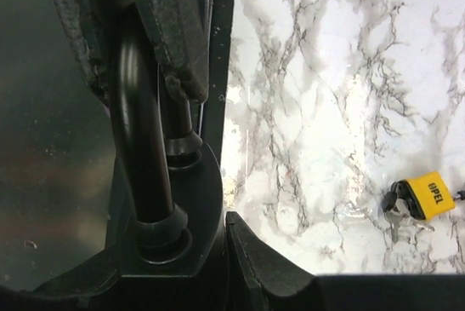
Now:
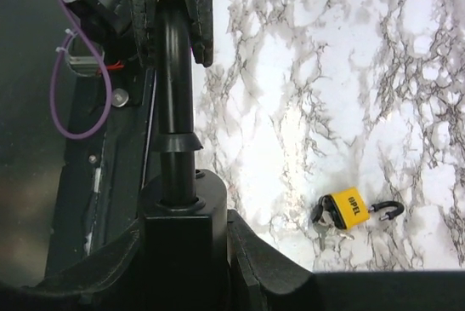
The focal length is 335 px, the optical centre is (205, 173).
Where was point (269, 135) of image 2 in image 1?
[333, 114]
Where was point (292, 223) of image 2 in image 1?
[359, 212]
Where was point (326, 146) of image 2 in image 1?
[400, 123]
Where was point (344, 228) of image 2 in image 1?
[423, 219]
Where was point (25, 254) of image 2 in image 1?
[84, 238]
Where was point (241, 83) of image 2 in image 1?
[300, 57]
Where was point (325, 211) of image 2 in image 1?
[399, 199]
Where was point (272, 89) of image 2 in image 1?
[336, 62]
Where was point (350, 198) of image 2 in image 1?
[431, 185]
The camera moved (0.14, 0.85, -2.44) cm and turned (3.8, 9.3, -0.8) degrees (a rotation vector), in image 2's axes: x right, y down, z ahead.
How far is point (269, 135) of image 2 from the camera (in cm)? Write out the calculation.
In image 1: (333, 114)
Lens distortion: small
With the camera's turn undone = (333, 114) rotated by (-3.8, -9.3, 0.8) degrees = (274, 140)
Parallax in x = 274 - 269 = 5 px, too small to triangulate
Depth by eye ≈ 47.0 cm
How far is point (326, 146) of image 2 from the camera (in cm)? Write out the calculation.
In image 1: (400, 123)
Lens distortion: small
With the camera's turn undone = (400, 123) rotated by (-3.8, -9.3, 0.8) degrees = (332, 151)
Parallax in x = 332 - 326 = 6 px, too small to triangulate
Depth by eye ≈ 45.6 cm
